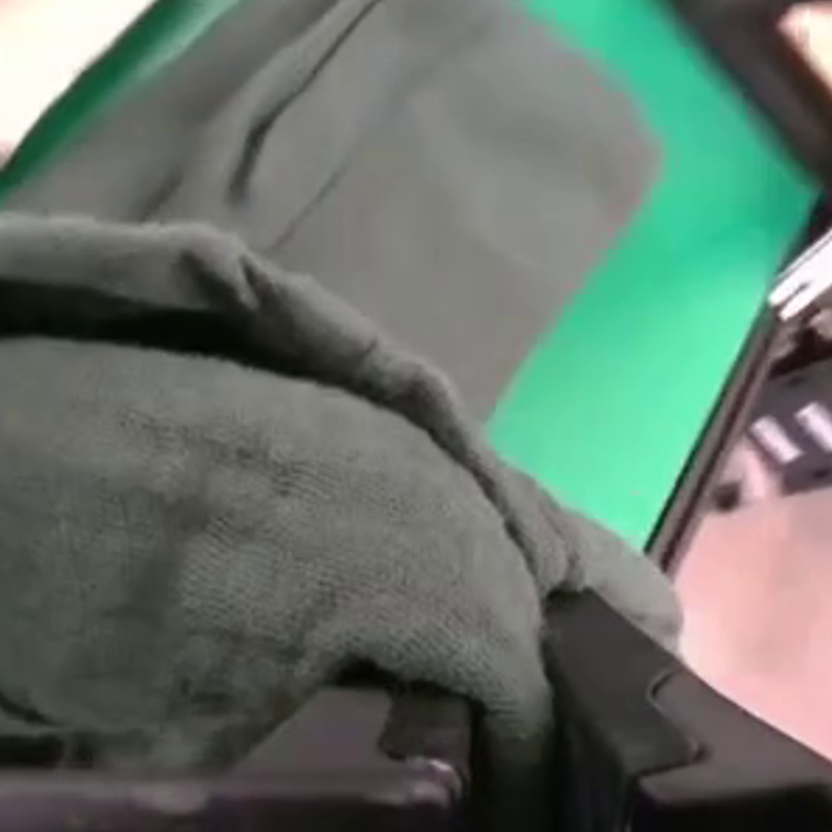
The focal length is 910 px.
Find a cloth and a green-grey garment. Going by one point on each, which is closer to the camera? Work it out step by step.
Cloth: at (376, 124), depth ≈ 41.1 cm
Green-grey garment: at (15, 474), depth ≈ 9.0 cm
Depths: 9.0 < 41.1
Closer to the camera: green-grey garment
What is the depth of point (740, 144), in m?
0.566
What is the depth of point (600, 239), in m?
0.474
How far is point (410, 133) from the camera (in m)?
0.422
